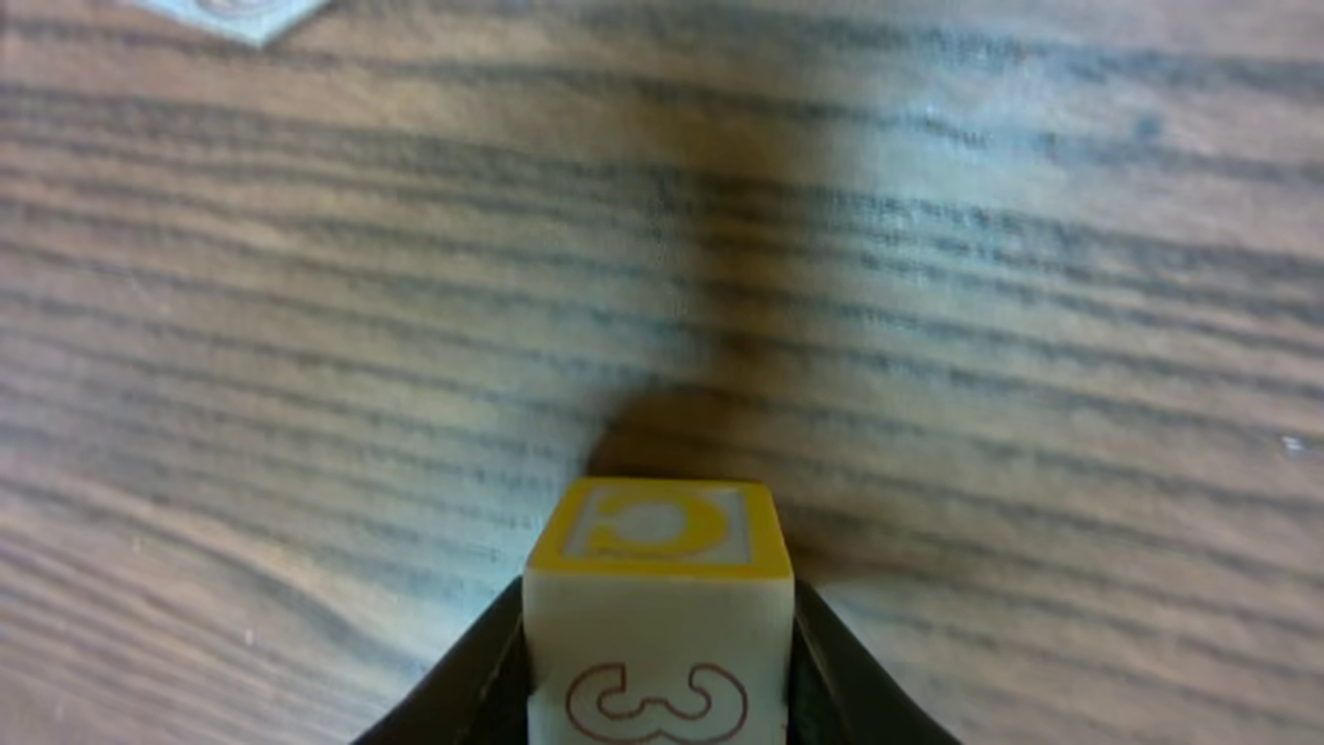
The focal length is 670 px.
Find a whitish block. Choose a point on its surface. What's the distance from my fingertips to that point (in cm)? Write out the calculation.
Where the fingertips would meet: at (654, 616), depth ~ 9.5 cm
Whitish block: at (658, 588), depth ~ 7.5 cm
Forward = object depth - fingertip depth = 7.5 - 9.5 = -2.0 cm
Right of the fingertips ~ 0.1 cm
Down from the fingertips ~ -1.0 cm
Distance = sqrt(forward**2 + right**2 + down**2) = sqrt((-2.0)**2 + 0.1**2 + (-1.0)**2) = 2.2 cm
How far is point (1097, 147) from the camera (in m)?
0.08
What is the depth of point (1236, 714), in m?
0.10
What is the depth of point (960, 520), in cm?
9.7
